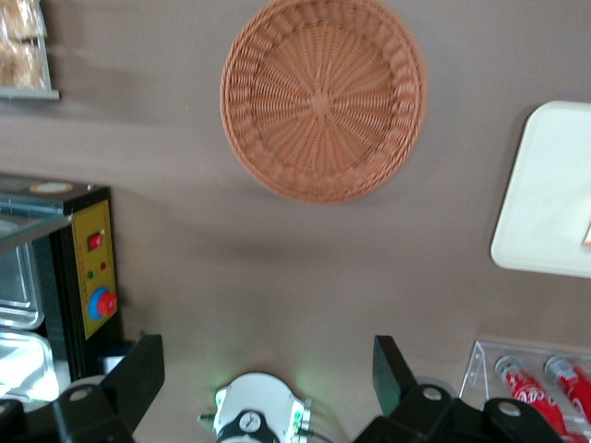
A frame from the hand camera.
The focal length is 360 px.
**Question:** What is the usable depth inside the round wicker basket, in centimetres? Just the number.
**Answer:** 5

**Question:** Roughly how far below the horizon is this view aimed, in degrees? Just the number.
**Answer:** 71

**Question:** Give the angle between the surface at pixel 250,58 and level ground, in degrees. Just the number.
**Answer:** 57

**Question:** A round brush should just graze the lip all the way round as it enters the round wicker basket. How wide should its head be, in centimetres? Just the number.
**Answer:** 28

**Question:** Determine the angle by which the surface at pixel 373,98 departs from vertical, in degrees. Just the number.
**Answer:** 88

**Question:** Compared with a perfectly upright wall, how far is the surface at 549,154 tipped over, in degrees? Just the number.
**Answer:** 89

